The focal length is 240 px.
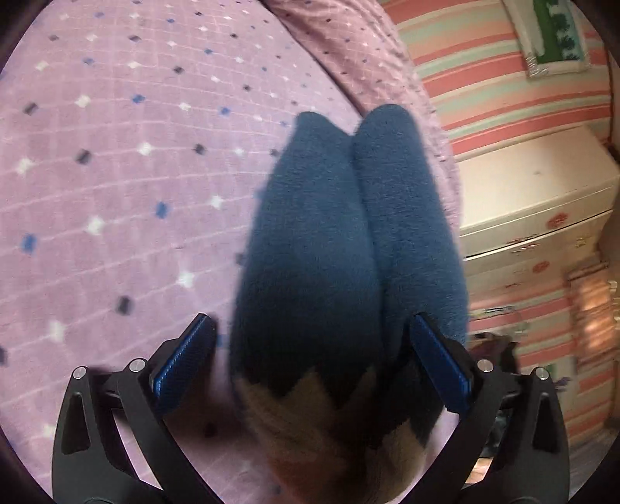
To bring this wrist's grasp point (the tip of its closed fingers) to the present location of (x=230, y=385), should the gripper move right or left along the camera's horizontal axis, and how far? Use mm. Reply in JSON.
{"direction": "left", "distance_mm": 40}

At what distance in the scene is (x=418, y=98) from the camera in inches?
19.96

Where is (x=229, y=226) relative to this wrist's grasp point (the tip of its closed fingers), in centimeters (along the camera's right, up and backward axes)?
(-4.5, 4.8, 0.0)

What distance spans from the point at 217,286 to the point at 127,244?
1.98 inches

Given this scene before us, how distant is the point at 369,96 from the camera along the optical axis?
0.386 meters

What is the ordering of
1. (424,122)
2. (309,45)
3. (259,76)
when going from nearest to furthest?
(259,76), (309,45), (424,122)

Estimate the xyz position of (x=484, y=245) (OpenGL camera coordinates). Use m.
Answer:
(1.220, 0.028, -1.364)

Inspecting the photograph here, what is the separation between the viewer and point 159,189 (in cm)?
9.9

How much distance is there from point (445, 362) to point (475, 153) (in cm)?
191.8

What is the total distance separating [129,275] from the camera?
0.260ft

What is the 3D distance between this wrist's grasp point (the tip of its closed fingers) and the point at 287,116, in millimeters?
184

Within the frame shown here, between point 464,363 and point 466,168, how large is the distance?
6.038ft

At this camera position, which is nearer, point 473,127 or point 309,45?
point 309,45

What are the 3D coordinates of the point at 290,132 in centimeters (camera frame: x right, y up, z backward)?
(-1.9, 10.8, -20.6)

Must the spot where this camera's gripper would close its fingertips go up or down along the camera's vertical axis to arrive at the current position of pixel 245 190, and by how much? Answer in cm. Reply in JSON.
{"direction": "up", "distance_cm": 7.2}

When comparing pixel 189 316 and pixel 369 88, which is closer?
pixel 189 316

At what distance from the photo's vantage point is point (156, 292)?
0.287ft

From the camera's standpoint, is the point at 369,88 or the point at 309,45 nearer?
the point at 309,45

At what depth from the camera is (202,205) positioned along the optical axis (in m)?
0.119

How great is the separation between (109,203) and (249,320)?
0.089 meters

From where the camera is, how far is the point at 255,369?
0.107 metres

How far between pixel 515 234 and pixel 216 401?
1.840 m

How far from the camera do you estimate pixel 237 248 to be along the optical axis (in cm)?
13.2

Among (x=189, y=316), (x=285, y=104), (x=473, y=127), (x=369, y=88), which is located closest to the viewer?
(x=189, y=316)

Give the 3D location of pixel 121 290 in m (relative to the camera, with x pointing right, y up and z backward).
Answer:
(-0.077, -0.017, -0.074)

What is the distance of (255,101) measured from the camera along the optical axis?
17.6 centimetres

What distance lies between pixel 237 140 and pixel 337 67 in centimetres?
33.4
